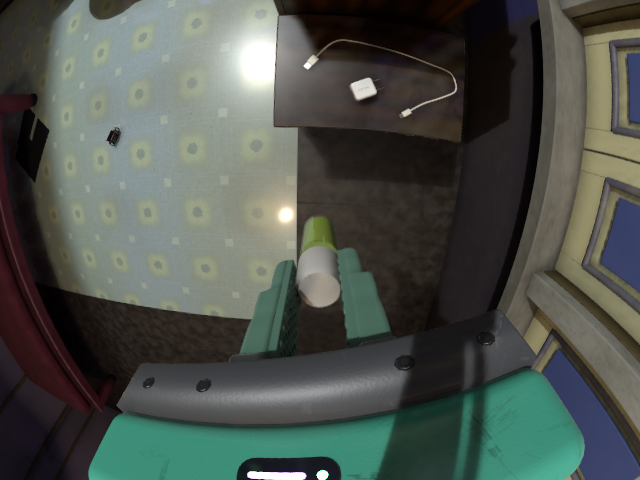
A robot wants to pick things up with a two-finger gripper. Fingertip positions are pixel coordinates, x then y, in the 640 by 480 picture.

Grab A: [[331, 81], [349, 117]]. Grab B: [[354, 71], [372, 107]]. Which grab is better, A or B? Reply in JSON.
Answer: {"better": "B", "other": "misses"}

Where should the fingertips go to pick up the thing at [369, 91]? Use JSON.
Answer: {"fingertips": [[346, 95], [377, 84]]}

